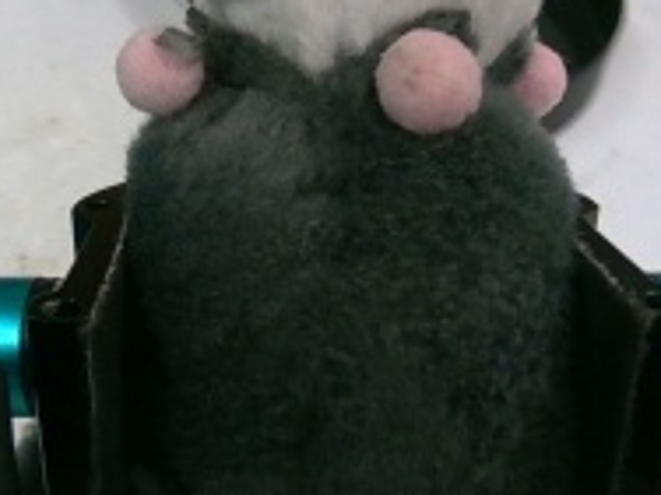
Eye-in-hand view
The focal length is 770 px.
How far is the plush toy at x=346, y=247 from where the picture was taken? approx. 0.063 meters
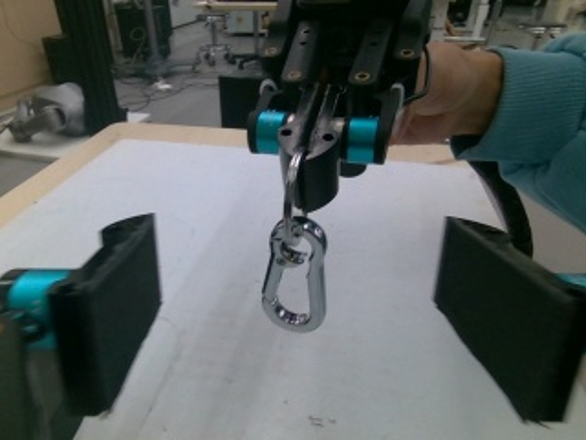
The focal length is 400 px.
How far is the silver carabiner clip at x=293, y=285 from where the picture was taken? approx. 0.336 meters
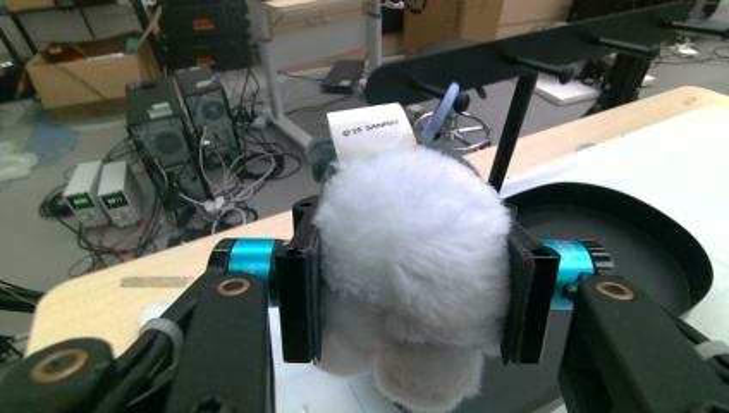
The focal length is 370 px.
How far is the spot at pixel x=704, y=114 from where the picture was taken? approx. 0.536 meters
